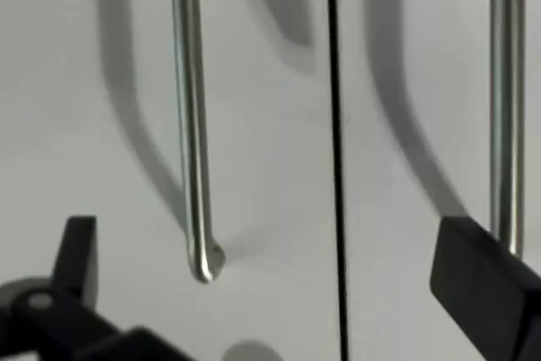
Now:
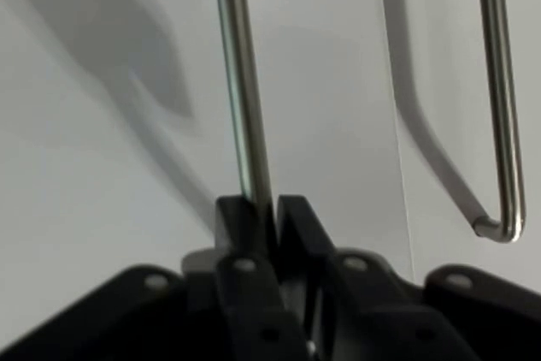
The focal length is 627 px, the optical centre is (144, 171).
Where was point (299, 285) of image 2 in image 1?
on the gripper
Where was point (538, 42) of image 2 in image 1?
out of view
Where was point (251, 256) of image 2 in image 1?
on the gripper
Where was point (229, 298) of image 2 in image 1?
on the gripper
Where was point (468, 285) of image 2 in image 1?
on the gripper
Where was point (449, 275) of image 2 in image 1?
on the gripper
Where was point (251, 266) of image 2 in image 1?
on the gripper
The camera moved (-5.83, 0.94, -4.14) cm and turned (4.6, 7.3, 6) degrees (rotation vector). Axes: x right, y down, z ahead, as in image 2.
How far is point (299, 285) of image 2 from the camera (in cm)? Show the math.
Same point in image 1: it moves with the camera, so can't triangulate
Depth ≈ 14.2 cm
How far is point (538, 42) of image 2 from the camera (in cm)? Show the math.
Same point in image 1: out of view, so can't triangulate
Depth ≈ 26.2 cm
